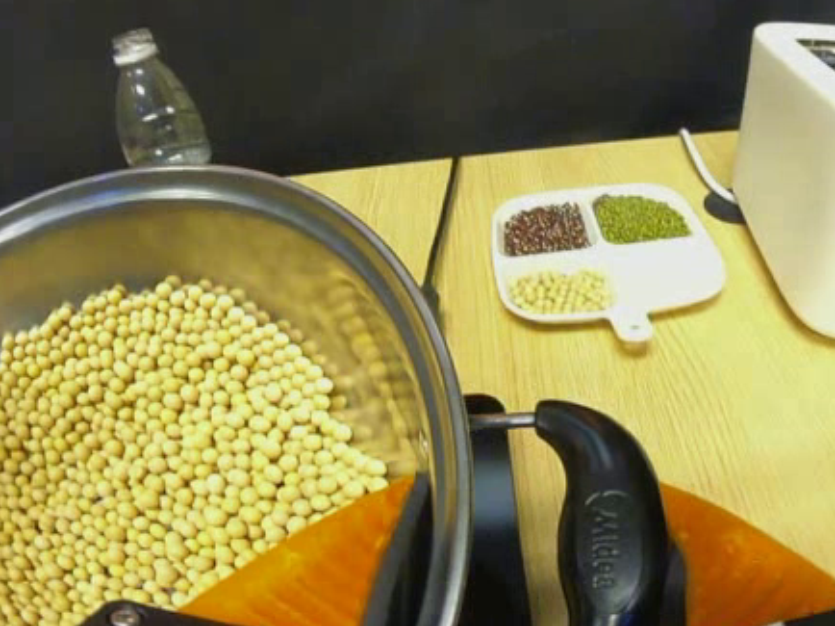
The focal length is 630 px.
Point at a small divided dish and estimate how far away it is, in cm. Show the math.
Location: (664, 272)
Edge pixels: (494, 273), (721, 257)
Apparent size = sqrt((721 - 494)**2 + (273 - 257)**2) = 228 px
Actual size ~ 16.5 cm
Depth = focal length * actual size / apparent size = 630 * 16.5 / 228 = 45.6 cm
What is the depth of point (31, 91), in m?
0.59
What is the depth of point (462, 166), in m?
0.61
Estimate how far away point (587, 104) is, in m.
0.66
